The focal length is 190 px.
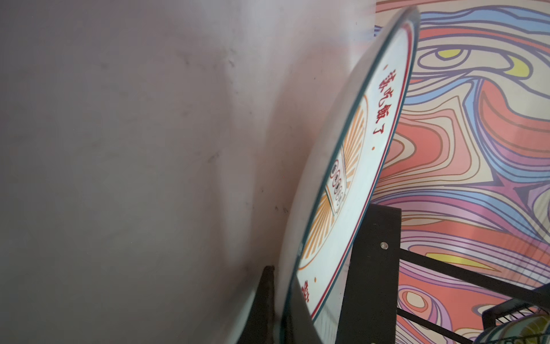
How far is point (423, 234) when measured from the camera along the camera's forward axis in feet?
1.736

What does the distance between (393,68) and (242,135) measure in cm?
9.7

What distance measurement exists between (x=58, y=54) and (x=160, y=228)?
39 mm

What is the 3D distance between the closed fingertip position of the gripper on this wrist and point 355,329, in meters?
0.159

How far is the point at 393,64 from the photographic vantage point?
0.350 ft

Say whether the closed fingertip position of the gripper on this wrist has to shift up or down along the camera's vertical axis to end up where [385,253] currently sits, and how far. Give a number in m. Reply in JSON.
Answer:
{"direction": "down", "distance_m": 0.041}

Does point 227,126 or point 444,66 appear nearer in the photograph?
point 227,126

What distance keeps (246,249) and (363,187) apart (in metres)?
0.138

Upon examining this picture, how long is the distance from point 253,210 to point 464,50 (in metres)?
0.490

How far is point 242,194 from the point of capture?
81mm

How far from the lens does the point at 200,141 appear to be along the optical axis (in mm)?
59

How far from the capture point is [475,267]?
0.505 m

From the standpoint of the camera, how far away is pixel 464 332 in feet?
1.952

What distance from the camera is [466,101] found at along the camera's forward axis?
1.239ft

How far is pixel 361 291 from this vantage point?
8.24 inches

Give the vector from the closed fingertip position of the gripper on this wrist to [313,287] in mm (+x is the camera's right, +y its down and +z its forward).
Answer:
(30, 39, 62)

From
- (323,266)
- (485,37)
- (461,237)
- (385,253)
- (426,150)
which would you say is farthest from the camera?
(461,237)

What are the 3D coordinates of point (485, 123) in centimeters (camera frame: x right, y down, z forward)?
(41.1, -8.3, 37.9)

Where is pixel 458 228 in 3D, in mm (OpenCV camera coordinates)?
(456, 139, 482)

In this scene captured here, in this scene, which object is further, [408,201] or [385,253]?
[408,201]

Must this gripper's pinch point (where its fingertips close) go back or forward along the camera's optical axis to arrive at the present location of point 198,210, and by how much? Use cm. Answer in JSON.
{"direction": "back", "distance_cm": 3.2}

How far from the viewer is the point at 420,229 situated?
527 mm

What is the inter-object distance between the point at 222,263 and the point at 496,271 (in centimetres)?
73.5

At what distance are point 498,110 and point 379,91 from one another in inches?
17.37

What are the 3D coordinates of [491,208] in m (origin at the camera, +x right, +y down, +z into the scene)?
(0.485, 0.084, 0.434)

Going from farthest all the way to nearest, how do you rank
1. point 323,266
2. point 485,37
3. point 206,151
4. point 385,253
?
point 485,37 > point 385,253 > point 323,266 > point 206,151

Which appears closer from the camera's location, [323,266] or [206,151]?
[206,151]
